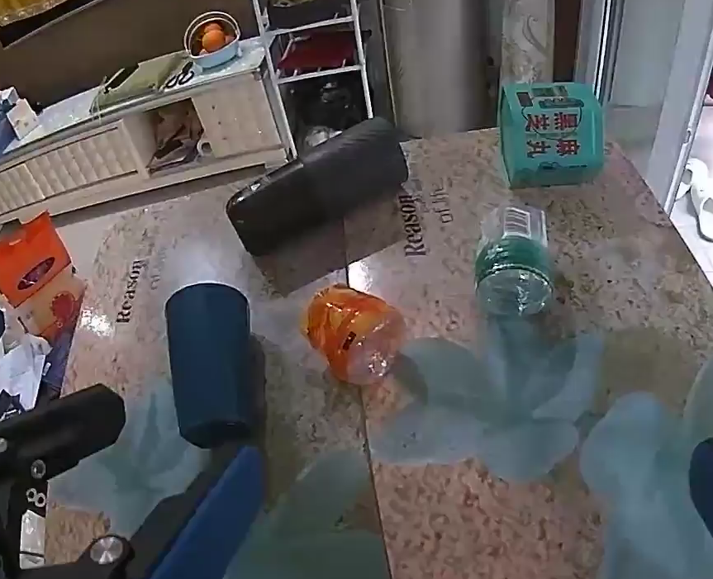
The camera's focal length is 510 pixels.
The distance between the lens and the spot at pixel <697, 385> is 32.2 centimetres.
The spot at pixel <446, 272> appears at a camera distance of 44.4 centimetres.
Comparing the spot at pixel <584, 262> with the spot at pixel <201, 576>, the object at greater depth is the spot at pixel <584, 262>.
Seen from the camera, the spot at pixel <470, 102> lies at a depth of 165.0 centimetres.
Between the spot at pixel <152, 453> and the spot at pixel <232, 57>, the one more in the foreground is the spot at pixel <152, 453>.
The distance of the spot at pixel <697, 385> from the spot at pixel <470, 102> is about 151.8 centimetres.
